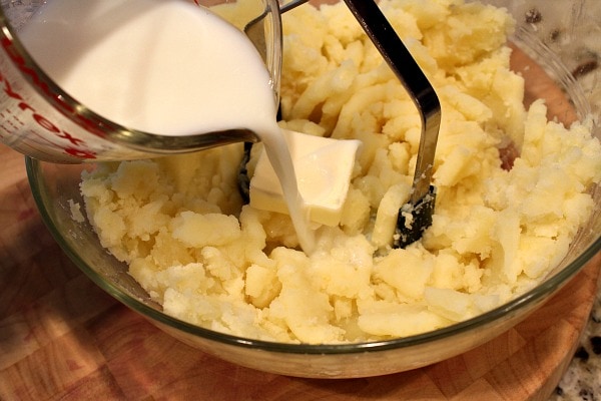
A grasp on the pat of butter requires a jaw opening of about 0.041 m.
